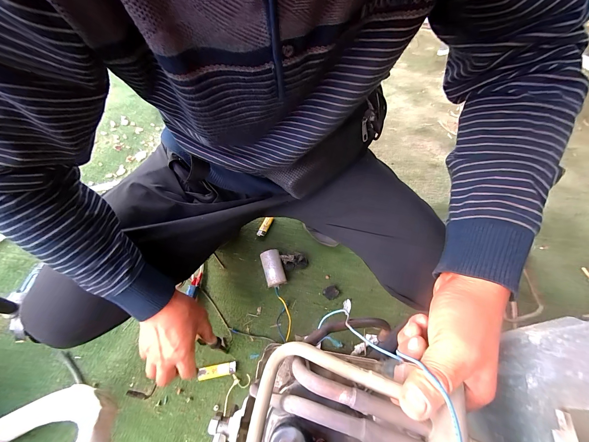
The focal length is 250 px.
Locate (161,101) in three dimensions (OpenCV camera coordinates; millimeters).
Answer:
(-146, -132, 274)

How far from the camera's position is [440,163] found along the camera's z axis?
0.934 metres

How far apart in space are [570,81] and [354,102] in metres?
0.195

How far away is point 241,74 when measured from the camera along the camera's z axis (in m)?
0.229

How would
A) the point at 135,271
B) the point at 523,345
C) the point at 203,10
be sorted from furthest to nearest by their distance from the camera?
1. the point at 135,271
2. the point at 523,345
3. the point at 203,10

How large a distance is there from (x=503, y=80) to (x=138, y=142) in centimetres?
107.4

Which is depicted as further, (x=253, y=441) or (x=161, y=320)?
(x=161, y=320)

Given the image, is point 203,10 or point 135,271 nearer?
point 203,10

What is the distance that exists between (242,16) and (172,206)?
0.311 metres

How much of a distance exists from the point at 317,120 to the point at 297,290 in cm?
47.1

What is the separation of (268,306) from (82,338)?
0.369 metres

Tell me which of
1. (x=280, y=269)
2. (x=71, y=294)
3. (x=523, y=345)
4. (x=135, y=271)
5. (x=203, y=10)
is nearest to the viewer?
(x=203, y=10)

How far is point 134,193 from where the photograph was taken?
1.318 ft

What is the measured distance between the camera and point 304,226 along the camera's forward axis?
763 mm

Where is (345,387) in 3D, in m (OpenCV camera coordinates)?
(0.039, 0.129, 0.193)

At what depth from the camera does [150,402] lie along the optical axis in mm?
530

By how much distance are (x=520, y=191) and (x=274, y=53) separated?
0.816ft

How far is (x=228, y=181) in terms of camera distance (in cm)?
44.7

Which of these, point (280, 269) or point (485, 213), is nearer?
point (485, 213)

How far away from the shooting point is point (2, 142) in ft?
0.704

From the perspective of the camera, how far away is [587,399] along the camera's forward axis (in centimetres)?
16.2

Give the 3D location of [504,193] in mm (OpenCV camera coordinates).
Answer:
(196, -26, 232)

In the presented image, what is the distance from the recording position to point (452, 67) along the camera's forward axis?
11.43 inches
